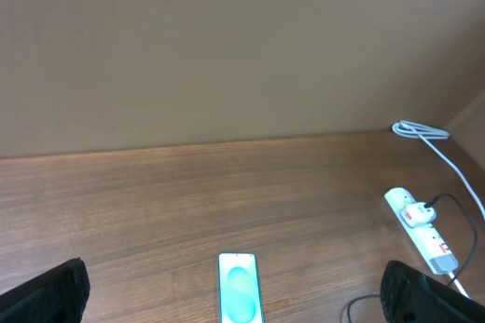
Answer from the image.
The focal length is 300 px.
1. If the phone were moved slightly rightward in the frame, would it get farther from the plug in the image?
no
2. If a horizontal line sweeps down the photo from its top edge, which would it touch first, the phone or the plug?
the plug
3. If this photo were rotated a quarter turn clockwise, which part would the plug end up in, bottom or top?
bottom
